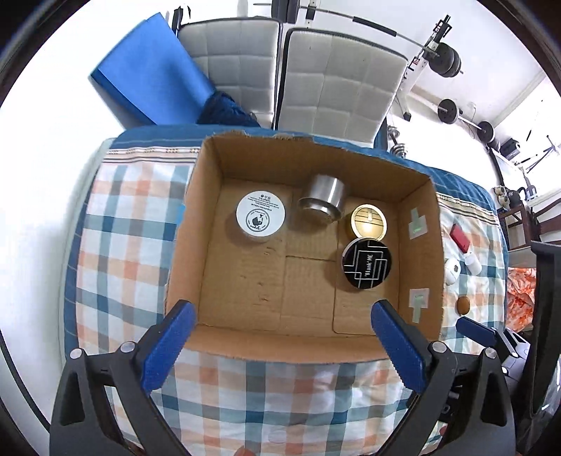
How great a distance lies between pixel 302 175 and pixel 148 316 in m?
0.332

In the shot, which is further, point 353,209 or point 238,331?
point 353,209

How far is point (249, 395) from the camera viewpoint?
0.871ft

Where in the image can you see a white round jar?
(260, 216)

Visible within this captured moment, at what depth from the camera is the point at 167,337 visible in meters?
0.078

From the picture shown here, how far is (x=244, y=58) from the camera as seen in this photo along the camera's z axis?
0.545 m

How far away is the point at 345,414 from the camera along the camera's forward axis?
26.3cm

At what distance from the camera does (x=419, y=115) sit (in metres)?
1.496

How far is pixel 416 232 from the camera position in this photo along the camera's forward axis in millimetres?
300

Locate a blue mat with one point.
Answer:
(151, 70)

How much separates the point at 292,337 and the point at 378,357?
0.417 ft

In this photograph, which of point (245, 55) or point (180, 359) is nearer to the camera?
point (180, 359)

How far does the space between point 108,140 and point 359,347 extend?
671 mm

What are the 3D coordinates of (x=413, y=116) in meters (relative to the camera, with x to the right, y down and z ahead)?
(1.219, -1.120, 1.473)

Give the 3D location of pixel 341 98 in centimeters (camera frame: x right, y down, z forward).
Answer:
(20.4, -47.7, 60.1)

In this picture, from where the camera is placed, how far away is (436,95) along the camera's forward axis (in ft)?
4.937

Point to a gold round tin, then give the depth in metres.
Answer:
[368,219], 0.318 metres

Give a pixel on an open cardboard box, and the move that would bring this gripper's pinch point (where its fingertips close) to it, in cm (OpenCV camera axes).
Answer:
(189, 245), offset (-10.9, -2.6, 10.9)

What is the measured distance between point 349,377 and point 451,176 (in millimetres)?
508

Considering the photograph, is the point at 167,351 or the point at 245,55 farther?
the point at 245,55

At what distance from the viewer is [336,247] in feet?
1.102
